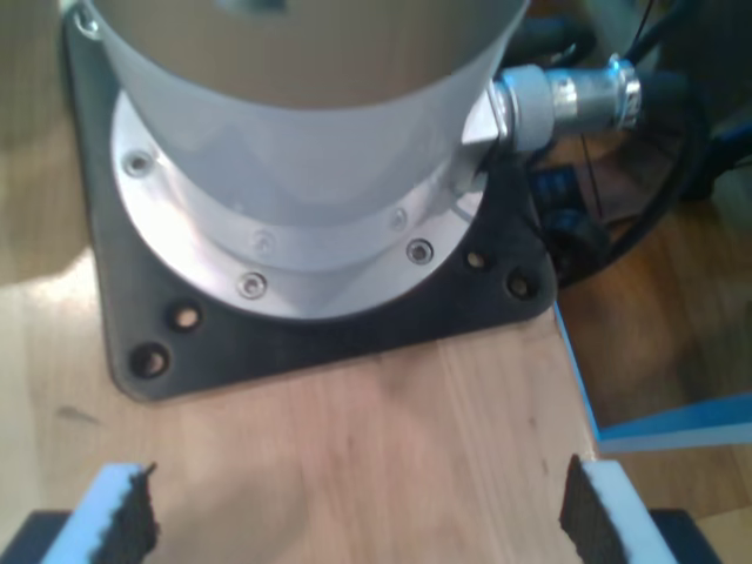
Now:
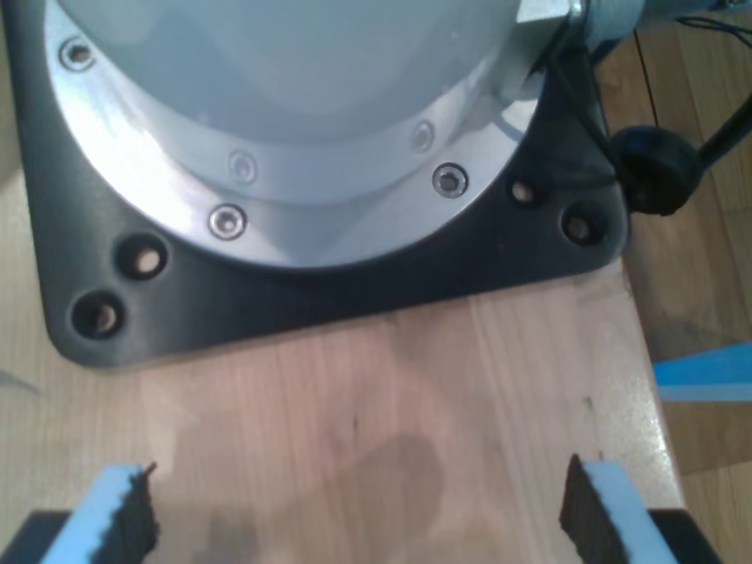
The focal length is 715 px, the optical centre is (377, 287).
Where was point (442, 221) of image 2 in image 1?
[414, 282]
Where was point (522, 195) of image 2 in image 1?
[475, 262]
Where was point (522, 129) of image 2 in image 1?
[472, 214]
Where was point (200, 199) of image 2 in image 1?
[231, 269]
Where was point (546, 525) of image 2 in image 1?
[504, 523]
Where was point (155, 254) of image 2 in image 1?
[194, 312]
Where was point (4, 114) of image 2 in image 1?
[74, 207]
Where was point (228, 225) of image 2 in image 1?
[252, 288]
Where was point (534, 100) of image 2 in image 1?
[480, 192]
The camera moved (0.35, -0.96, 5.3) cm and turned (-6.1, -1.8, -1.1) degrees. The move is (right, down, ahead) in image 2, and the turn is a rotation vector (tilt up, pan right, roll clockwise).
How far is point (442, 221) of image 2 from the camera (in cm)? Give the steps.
In image 1: (414, 282)
Lens distortion: small
Without the rotation = (414, 282) rotated by (6.1, 1.8, 1.1) degrees = (438, 206)
Parallax in y = 206 - 221 = -15 px
Pixels from centre = 206 - 287 = -81 px
Depth = (focal length * move down - pixels from centre * move ahead) / parallax = (715 * (-0.96) - (-81) * 5.3) / (-15) = (-686.4 - (-429.3)) / (-15) = -257.1 / (-15) = 17.1 cm
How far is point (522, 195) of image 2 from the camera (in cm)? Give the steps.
In image 1: (475, 262)
Lens distortion: small
Without the rotation = (475, 262) rotated by (6.1, 1.8, 1.1) degrees = (500, 187)
Parallax in x = 500 - 522 = -22 px
Pixels from centre = 500 - 377 = 123 px
Depth = (focal length * move right - pixels from centre * move ahead) / parallax = (715 * 0.35 - 123 * 5.3) / (-22) = (250.25 - 651.9) / (-22) = -401.65 / (-22) = 18.3 cm
